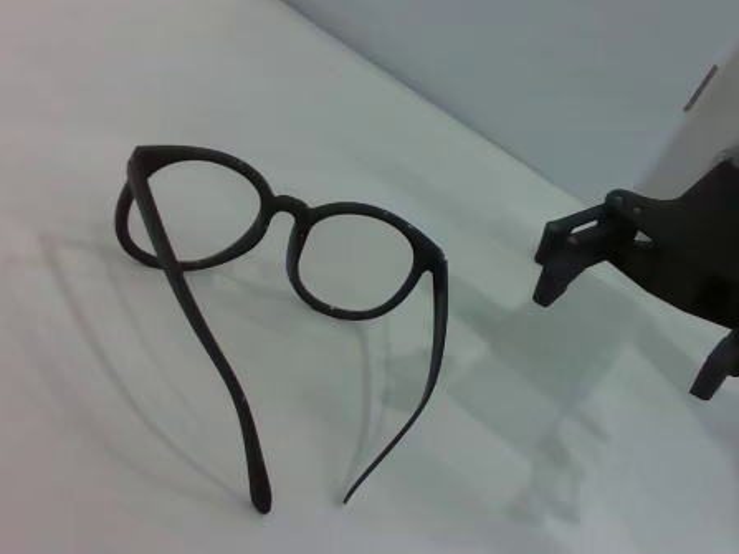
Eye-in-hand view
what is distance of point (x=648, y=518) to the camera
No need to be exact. 44 cm
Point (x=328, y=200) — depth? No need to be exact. 58 cm
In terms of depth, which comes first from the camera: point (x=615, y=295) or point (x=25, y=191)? point (x=25, y=191)
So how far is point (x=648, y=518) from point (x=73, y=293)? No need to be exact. 26 cm
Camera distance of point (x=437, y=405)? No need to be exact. 44 cm
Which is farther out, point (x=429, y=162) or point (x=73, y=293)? point (x=429, y=162)
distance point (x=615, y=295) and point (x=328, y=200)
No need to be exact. 24 cm
